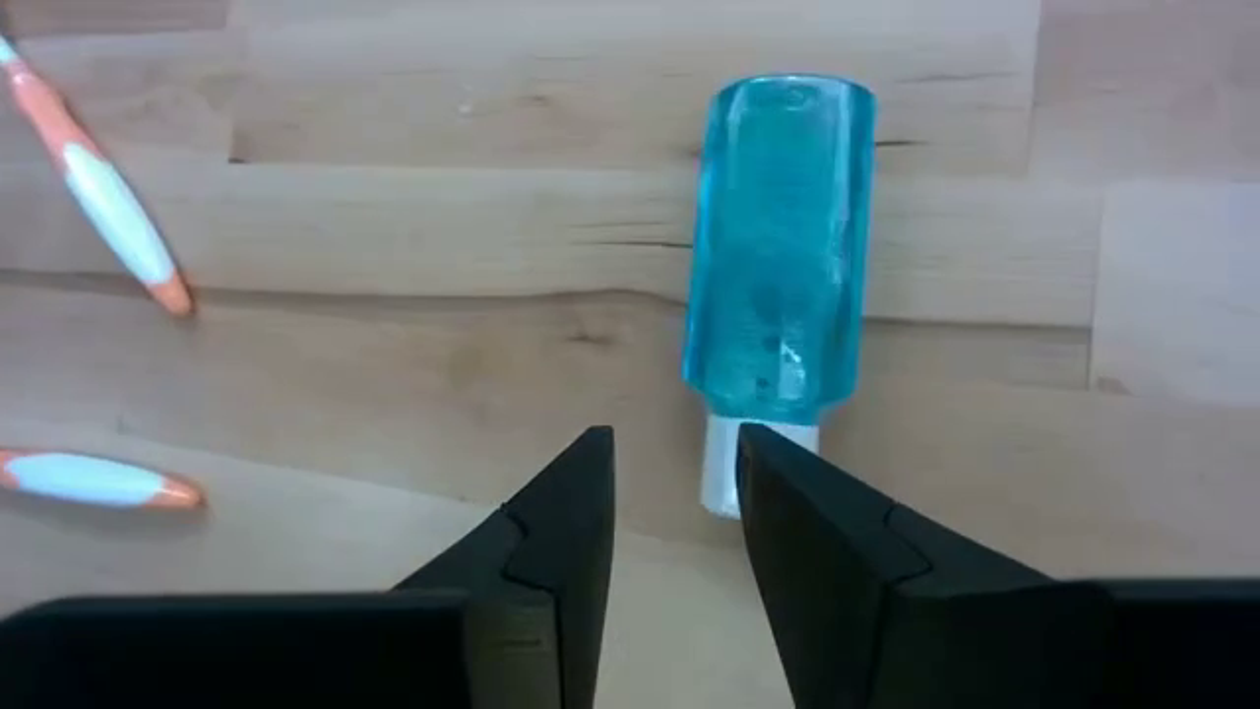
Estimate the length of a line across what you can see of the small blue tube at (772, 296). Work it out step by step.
True size ≈ 3.5 cm
Opposite edges: (687, 290), (864, 304)
Size in the image = sqrt((864 - 687)^2 + (304 - 290)^2) = 178 px
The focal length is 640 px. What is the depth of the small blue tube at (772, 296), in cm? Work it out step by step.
Distance = focal length * true size / size in the image = 640 * 3.5 / 178 = 12.6 cm
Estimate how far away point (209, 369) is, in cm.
19.1
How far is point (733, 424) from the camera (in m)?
0.125
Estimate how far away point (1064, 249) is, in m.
0.131
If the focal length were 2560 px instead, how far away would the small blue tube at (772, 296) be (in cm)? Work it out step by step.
Distance = focal length * true size / size in the image = 2560 * 3.5 / 178 = 50.3 cm
